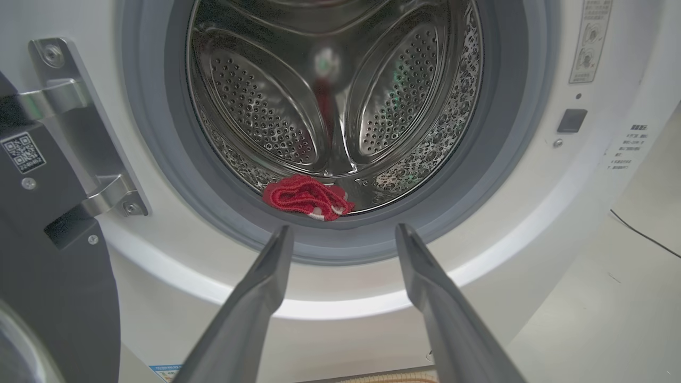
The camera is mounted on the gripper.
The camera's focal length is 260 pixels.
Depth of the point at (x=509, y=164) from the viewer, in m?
0.229
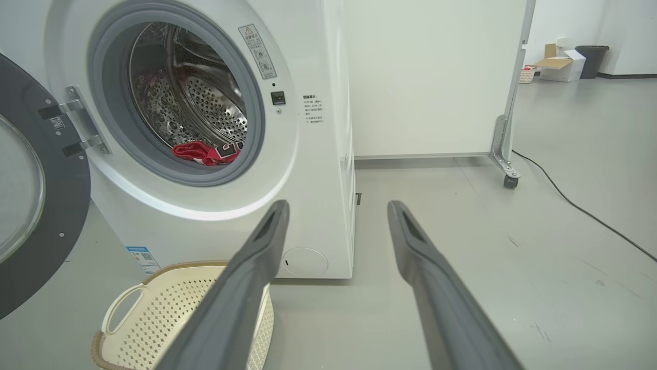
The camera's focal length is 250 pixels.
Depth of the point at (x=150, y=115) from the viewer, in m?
0.560
